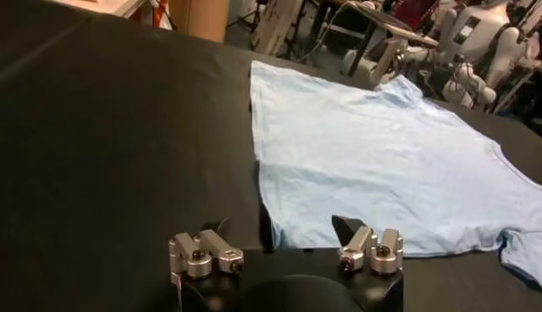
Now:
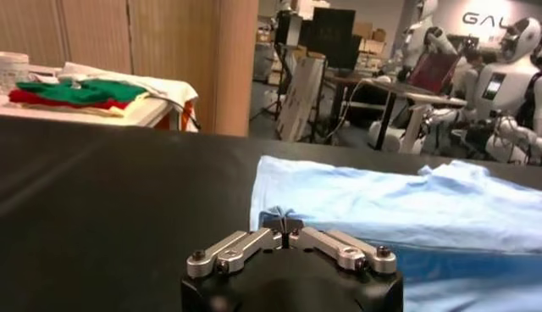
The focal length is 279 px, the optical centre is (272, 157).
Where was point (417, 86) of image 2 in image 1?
[398, 18]
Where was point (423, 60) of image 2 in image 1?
out of view
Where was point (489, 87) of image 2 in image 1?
[462, 31]
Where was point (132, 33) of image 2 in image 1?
out of view
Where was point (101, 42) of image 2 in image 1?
out of view
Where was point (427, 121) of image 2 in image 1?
[399, 57]
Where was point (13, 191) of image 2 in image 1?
[6, 61]
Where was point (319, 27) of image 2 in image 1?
out of view
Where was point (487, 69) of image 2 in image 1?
[466, 11]
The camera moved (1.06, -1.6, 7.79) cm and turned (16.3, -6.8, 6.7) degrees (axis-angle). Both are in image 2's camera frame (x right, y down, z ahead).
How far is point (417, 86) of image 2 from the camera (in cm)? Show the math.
Same point in image 1: (398, 18)
Lens distortion: small
Without the rotation = (398, 18) rotated by (-16.3, 6.8, -6.7) degrees = (413, 87)
Shift in x = 413 - 417 = -4 px, too small to triangulate
Depth by eye ≈ 187.4 cm
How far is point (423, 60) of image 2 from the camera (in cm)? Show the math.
Same point in image 1: out of view, so can't triangulate
Depth by eye ≈ 193.1 cm
